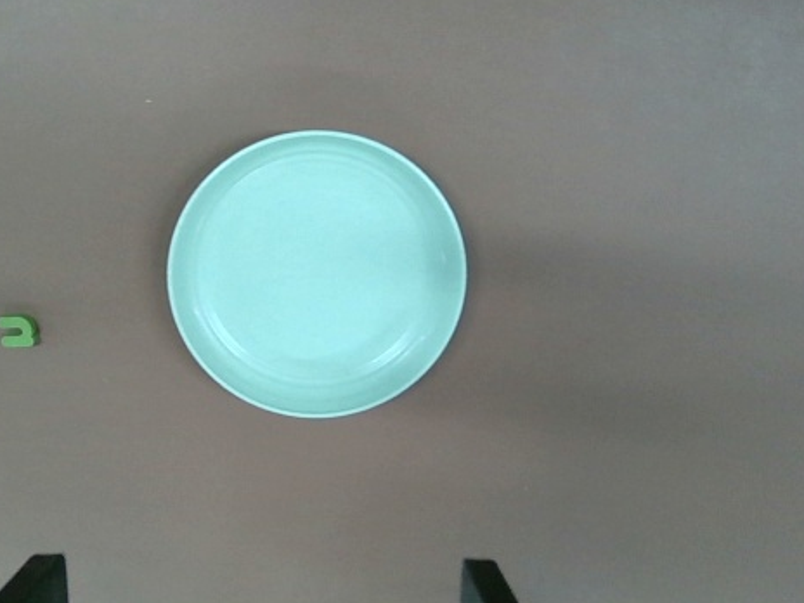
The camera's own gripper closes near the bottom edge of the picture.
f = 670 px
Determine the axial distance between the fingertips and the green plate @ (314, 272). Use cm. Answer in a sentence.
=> Along the tool axis, the green plate @ (314, 272) sits beyond the tool tip by 31.1 cm.
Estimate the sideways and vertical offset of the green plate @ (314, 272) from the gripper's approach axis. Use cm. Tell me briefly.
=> Move 1.4 cm to the right and 6.4 cm up.
